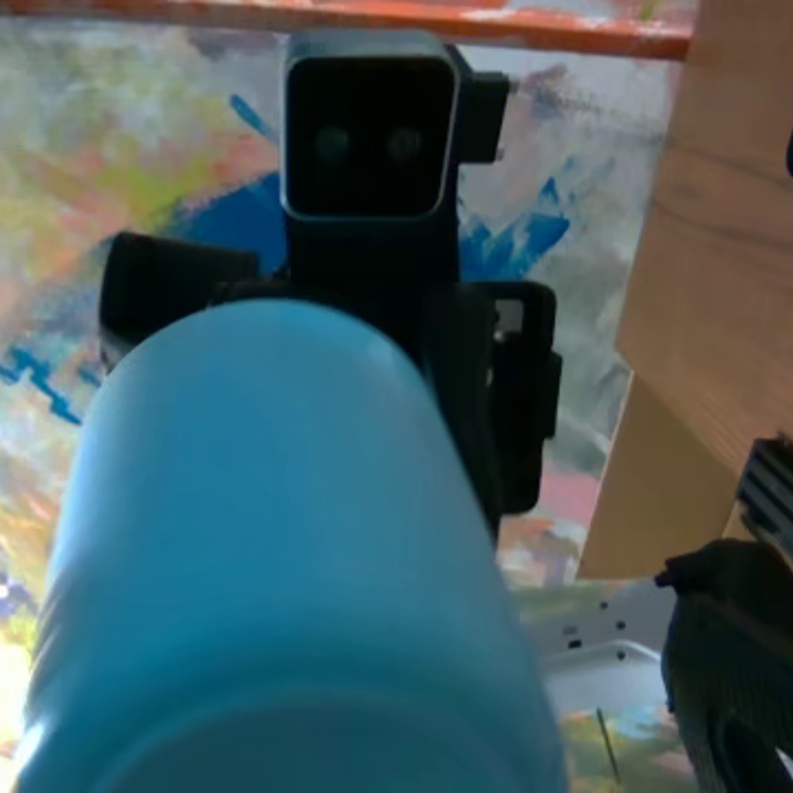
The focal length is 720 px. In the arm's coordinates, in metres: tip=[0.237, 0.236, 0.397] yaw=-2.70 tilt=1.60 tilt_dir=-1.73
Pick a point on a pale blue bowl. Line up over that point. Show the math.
Pale blue bowl: pixel (289, 576)
Spot straight below the gripper: right of the image
Error right in the image ≈ 0.012 m (measured parallel to the ground, though from here the point appears left of the landing spot)
Error up in the image ≈ -0.032 m
Image right, in the arm's axes = (cos(yaw), sin(yaw)) = (cos(-2.70), sin(-2.70)) = (-0.904, -0.427)
Image up, in the arm's axes = (-sin(yaw), cos(yaw)) = (0.427, -0.904)
Move = error right · image right + error up · image up = 0.012 · (-0.904, -0.427) + (-0.032) · (0.427, -0.904) = (-0.025, 0.024) m
Target = tip + move = (0.237, 0.236) + (-0.025, 0.024) = (0.212, 0.260) m
Distance to move = √((-0.025)² + 0.024²) = 0.035 m
Lined up before the move (within 0.02 m)? 0.035 ≥ 0.02, so no
